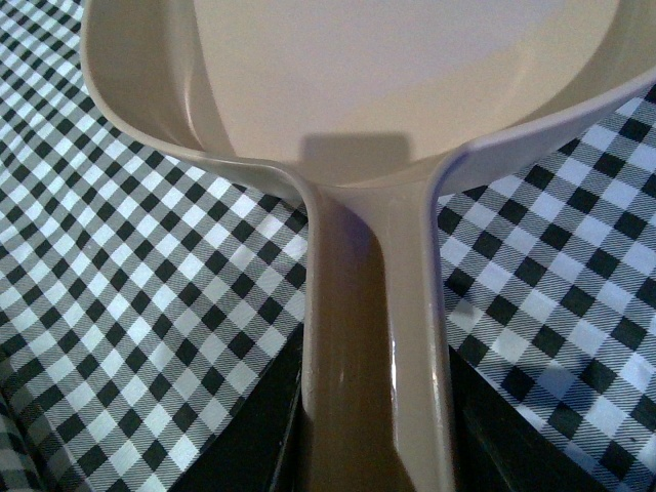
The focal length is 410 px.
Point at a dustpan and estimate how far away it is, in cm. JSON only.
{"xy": [363, 110], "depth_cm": 16.9}
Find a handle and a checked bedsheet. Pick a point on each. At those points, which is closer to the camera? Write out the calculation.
Handle: pixel (376, 383), depth ≈ 8.3 cm
Checked bedsheet: pixel (154, 274), depth ≈ 21.1 cm
Compare the depths: 8.3 < 21.1
Closer: handle
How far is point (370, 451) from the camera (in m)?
0.078
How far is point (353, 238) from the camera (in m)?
0.099
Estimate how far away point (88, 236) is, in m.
0.233
